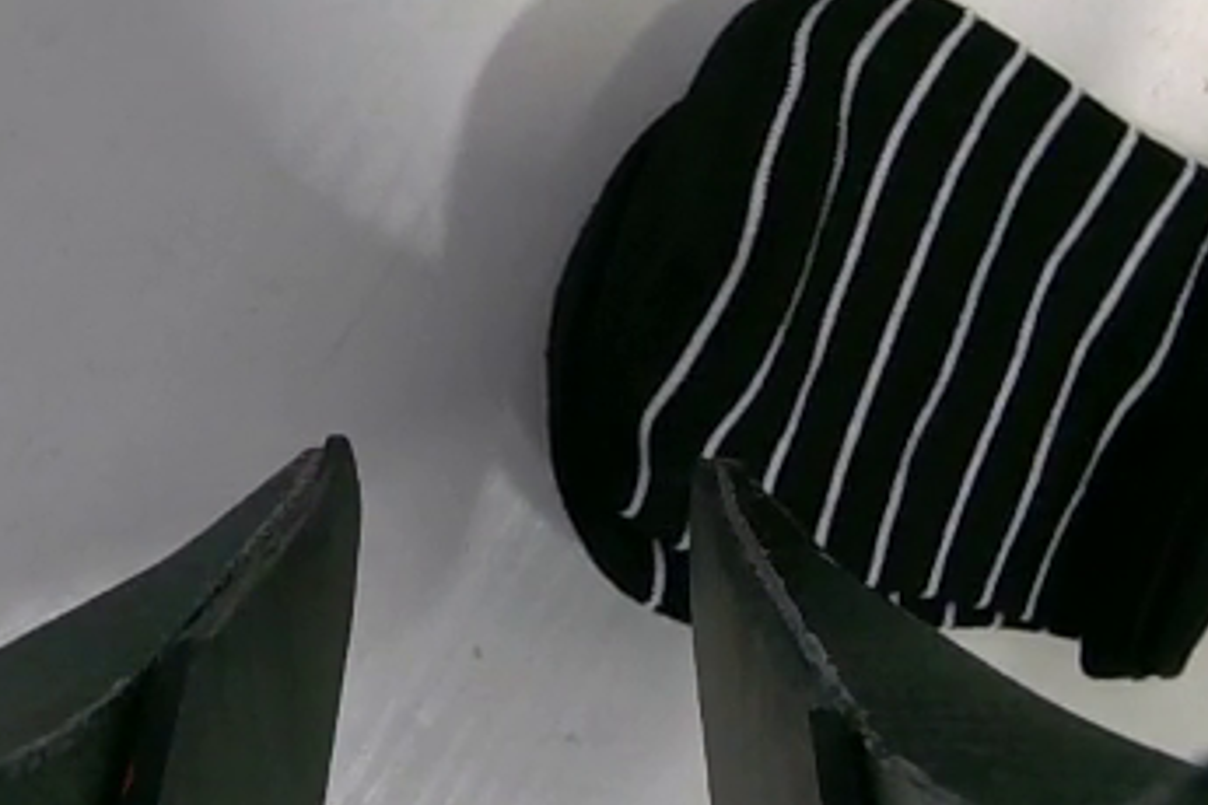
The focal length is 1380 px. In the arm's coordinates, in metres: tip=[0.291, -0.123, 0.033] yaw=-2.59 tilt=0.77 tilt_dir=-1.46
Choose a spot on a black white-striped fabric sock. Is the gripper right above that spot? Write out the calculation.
Black white-striped fabric sock: pixel (887, 274)
Where the gripper would land: (446, 417)
Offset right in the picture ≈ 0.062 m
Offset up in the picture ≈ 0.017 m
Picture right, in the arm's axes = (cos(yaw), sin(yaw)) = (cos(-2.59), sin(-2.59)) = (-0.852, -0.524)
Picture up, in the arm's axes = (-sin(yaw), cos(yaw)) = (0.524, -0.852)
Move = offset right × picture right + offset up × picture up = 0.062 × (-0.852, -0.524) + 0.017 × (0.524, -0.852) = (-0.044, -0.047) m
Target = tip + move = (0.291, -0.123) + (-0.044, -0.047) = (0.247, -0.170) m
Distance to move = √((-0.044)² + (-0.047)²) = 0.064 m
Lined up (within 0.02 m)? 0.064 ≥ 0.02, so no
